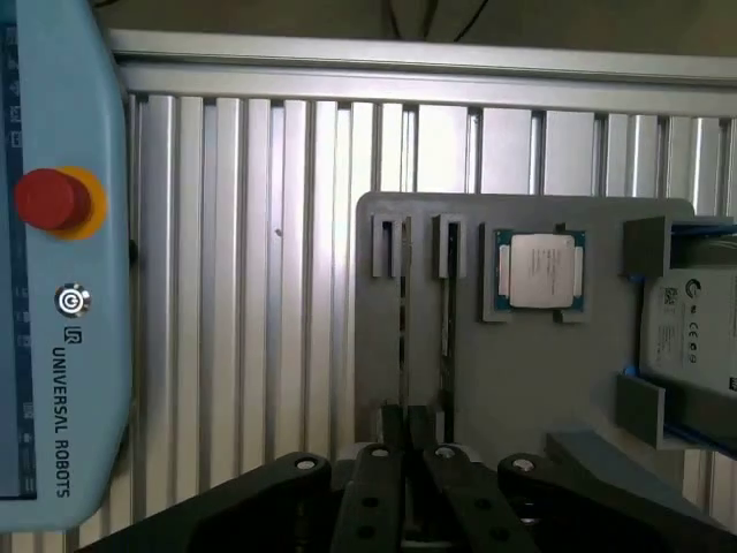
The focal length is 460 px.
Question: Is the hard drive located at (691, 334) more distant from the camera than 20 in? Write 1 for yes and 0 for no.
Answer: 0

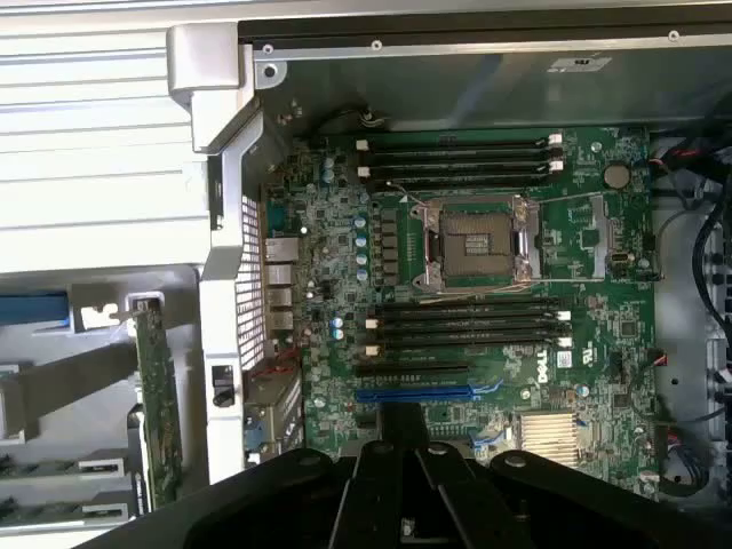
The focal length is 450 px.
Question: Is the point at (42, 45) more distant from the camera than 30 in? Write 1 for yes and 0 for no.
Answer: 0

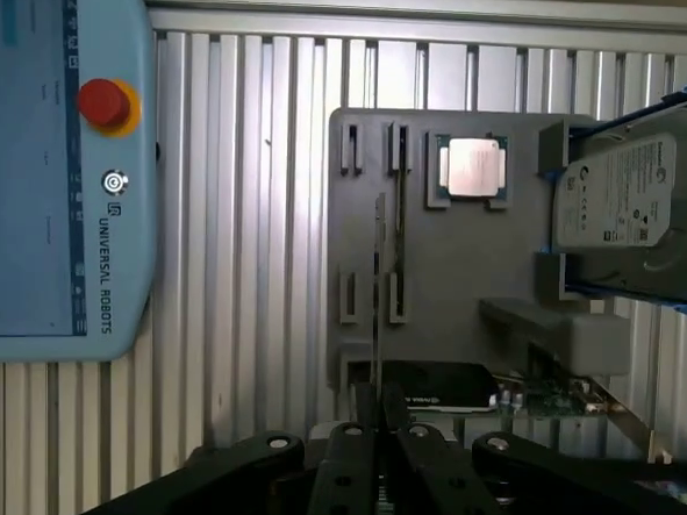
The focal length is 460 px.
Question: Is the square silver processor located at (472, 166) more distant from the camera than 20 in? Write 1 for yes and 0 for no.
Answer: 0

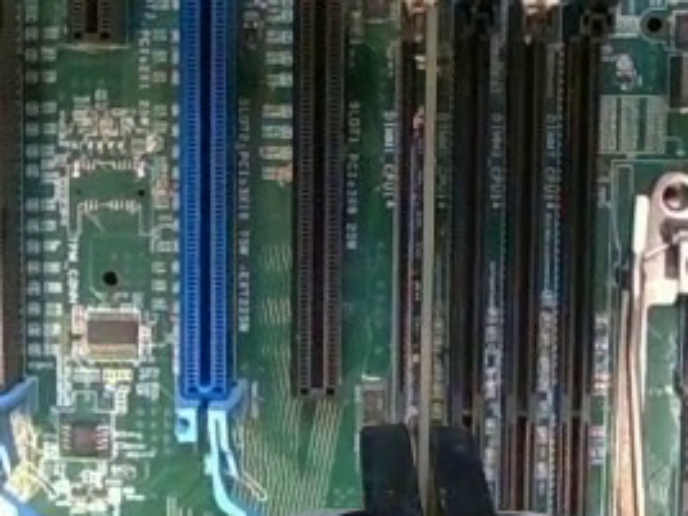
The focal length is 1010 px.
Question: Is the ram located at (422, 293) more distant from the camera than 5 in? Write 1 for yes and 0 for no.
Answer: 1

